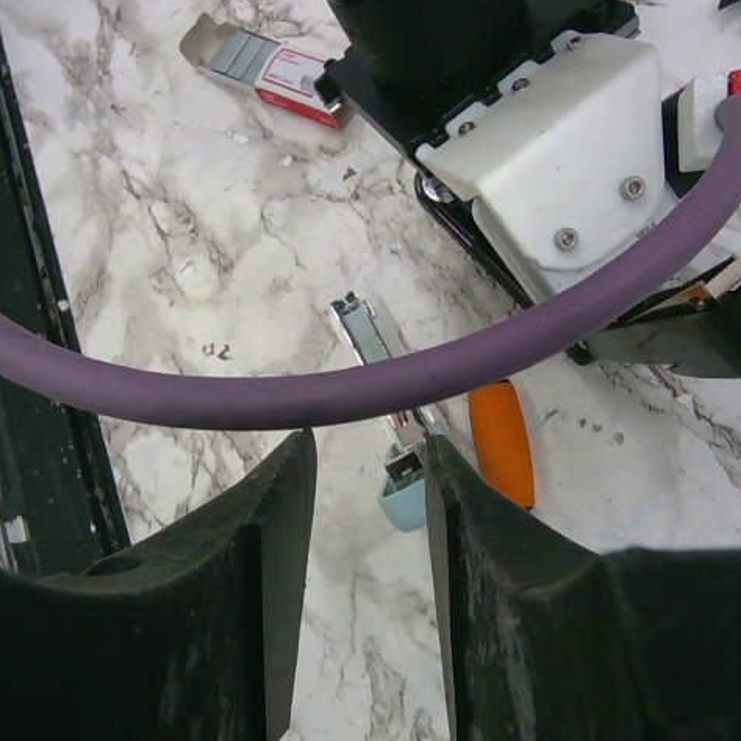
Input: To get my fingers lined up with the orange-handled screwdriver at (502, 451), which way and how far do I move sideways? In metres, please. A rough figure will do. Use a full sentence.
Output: The horizontal offset in the image from the tool tip to the orange-handled screwdriver at (502, 451) is 0.06 metres to the right.
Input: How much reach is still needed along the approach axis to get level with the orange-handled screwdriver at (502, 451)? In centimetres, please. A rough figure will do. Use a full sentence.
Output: Projected onto the approach axis, the distance from the fingertips to the orange-handled screwdriver at (502, 451) comes to 8 centimetres.
